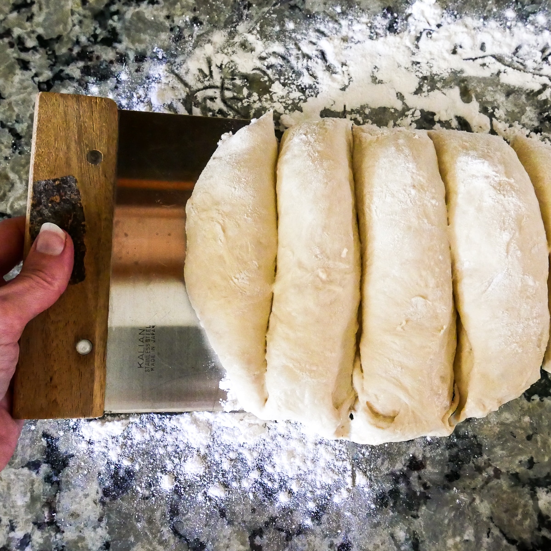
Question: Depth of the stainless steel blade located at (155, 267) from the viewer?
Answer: Depth: 0.287 m.

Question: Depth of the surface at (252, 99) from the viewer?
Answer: Depth: 0.339 m.

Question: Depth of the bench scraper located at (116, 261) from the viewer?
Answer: Depth: 0.282 m.

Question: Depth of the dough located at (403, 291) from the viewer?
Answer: Depth: 0.262 m.

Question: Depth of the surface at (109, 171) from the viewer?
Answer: Depth: 0.282 m.

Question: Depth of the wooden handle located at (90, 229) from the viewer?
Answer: Depth: 0.278 m.

